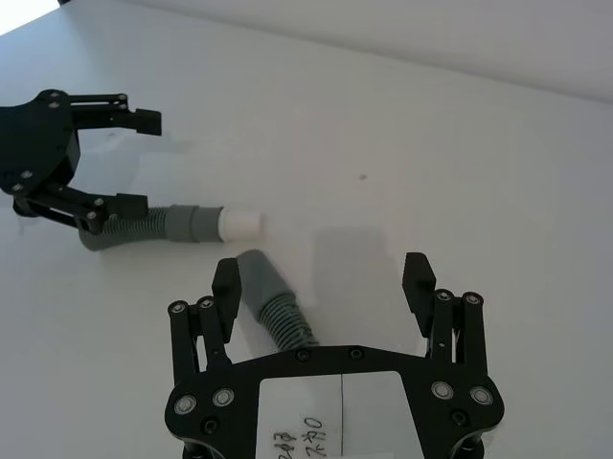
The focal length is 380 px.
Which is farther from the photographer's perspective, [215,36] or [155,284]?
[215,36]

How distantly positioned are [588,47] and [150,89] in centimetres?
43.4

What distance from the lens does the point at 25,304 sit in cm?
26.0

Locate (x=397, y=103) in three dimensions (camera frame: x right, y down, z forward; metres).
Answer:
(0.084, -0.119, 0.355)

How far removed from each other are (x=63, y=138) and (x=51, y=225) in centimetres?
11.0

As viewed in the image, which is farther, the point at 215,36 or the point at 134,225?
the point at 215,36

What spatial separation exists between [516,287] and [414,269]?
0.363 ft

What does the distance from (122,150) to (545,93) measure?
0.40 m

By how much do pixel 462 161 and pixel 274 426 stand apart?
0.880 feet

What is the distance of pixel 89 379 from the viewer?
0.23 meters

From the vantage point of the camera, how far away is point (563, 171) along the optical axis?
0.29 meters

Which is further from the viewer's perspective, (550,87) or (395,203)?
(550,87)

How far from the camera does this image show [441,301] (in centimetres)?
15.0

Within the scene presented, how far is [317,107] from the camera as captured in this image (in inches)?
14.12

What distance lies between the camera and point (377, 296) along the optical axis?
24.2cm

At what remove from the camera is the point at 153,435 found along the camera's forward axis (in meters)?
0.20

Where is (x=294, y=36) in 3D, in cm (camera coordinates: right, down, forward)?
(-1.7, -23.2, 45.0)

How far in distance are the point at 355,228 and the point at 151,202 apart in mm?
167

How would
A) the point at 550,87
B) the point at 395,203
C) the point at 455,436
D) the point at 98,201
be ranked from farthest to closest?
1. the point at 550,87
2. the point at 395,203
3. the point at 98,201
4. the point at 455,436

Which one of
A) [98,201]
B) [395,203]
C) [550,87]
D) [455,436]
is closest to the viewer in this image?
[455,436]

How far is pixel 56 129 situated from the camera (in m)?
0.23

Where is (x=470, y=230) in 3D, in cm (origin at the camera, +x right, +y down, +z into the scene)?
(11.4, 0.1, 26.4)

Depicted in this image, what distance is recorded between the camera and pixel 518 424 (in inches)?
7.44
